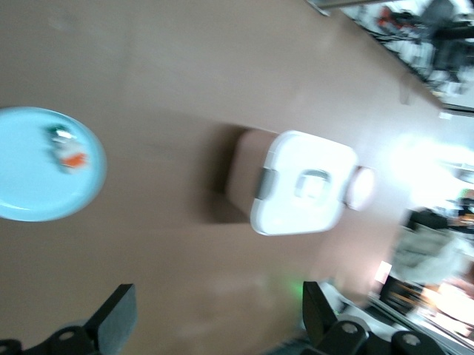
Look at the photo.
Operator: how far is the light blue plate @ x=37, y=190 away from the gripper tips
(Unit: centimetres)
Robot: 44.5 centimetres in a straight line.
